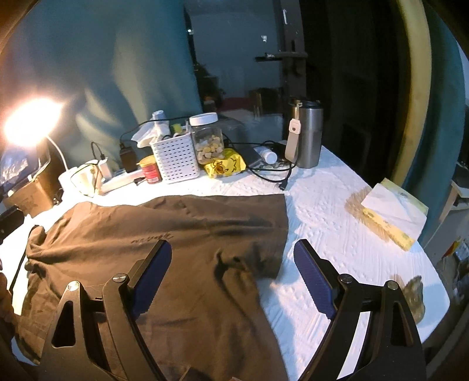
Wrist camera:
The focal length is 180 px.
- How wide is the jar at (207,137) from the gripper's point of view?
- 2.7 inches.
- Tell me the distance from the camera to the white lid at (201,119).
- 14.5 inches.
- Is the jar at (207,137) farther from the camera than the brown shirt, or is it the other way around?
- The jar.
